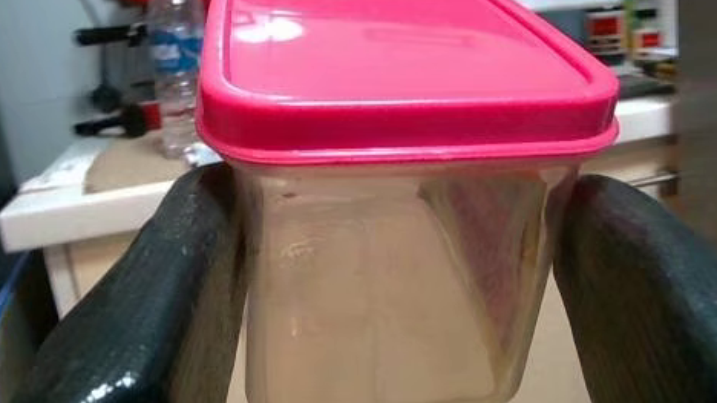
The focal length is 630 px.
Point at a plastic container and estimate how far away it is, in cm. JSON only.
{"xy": [406, 123], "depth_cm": 8.2}
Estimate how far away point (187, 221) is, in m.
0.081
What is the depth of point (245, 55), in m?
0.098
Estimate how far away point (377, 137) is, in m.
0.083
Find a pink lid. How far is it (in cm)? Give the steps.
Location: (339, 62)
Edge pixels: (202, 62), (599, 62)
Apparent size = 599 − 202 = 397 px
Real size ≈ 6.0 cm
Distance from the camera = focal length × real size / apparent size = 630 × 6.0 / 397 = 9.5 cm
